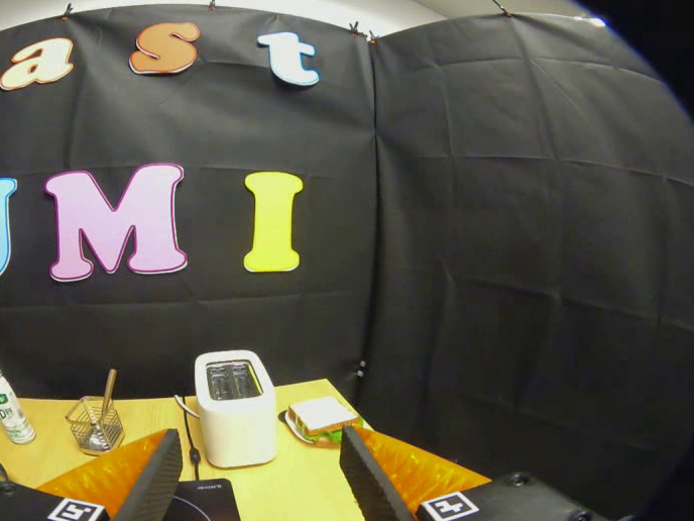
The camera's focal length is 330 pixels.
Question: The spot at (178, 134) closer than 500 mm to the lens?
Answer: Nope

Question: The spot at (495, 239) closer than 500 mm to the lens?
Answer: Nope

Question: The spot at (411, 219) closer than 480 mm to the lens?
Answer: Nope

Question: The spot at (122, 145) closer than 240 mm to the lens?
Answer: Nope

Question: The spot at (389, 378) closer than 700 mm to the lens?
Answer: Nope

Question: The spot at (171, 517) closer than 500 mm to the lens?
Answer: Yep

